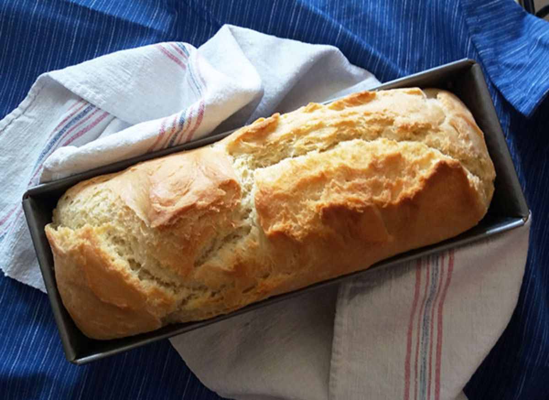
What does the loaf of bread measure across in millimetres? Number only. 100
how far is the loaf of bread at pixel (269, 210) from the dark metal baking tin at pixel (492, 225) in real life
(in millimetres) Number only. 144
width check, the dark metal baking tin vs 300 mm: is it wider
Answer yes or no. No.
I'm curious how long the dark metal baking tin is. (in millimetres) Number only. 300
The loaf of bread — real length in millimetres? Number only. 266
